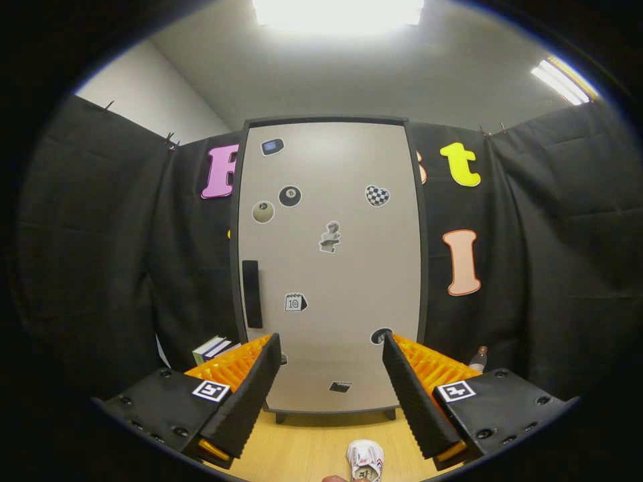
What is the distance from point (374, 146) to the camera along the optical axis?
16.83 inches

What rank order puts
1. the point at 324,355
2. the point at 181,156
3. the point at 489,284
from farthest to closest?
1. the point at 181,156
2. the point at 489,284
3. the point at 324,355

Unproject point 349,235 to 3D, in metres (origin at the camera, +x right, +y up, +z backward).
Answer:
(0.053, 0.011, -0.408)

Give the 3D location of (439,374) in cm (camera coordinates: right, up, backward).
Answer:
(5.8, -7.7, -7.8)

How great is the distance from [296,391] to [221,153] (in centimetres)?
116.7

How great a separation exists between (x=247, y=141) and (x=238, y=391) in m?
0.511

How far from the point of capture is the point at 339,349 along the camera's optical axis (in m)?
0.383

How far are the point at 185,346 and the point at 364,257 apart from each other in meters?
1.082

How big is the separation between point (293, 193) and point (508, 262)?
0.924m

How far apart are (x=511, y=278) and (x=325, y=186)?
0.900 meters

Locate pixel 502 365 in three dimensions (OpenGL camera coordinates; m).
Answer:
(0.801, -0.638, -0.557)

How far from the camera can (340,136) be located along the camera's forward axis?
1.417 feet

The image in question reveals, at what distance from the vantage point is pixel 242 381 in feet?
0.259

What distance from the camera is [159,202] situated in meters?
0.924

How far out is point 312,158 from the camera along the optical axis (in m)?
0.426

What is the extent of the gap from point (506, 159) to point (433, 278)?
2.502 feet

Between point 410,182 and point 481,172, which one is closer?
point 410,182

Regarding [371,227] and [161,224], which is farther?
[161,224]

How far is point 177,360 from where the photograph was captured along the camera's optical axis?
0.828 metres

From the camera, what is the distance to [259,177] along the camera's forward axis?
42.2cm

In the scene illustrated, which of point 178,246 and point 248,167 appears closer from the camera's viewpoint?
point 248,167

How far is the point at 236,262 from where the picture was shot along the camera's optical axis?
0.399 m

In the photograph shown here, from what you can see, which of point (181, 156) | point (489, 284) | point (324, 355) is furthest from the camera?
point (181, 156)
